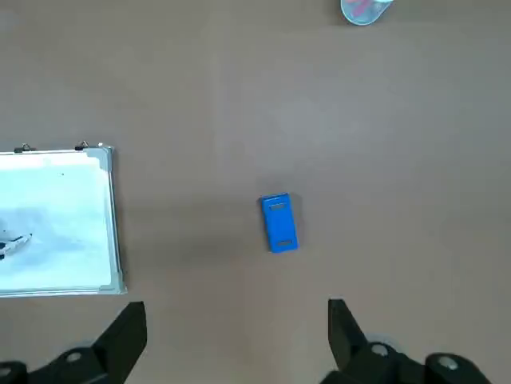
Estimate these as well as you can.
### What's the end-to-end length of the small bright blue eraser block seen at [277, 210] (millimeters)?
108 mm

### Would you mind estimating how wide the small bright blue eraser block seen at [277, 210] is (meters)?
0.052 m

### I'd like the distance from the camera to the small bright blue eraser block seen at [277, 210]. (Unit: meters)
0.586 m

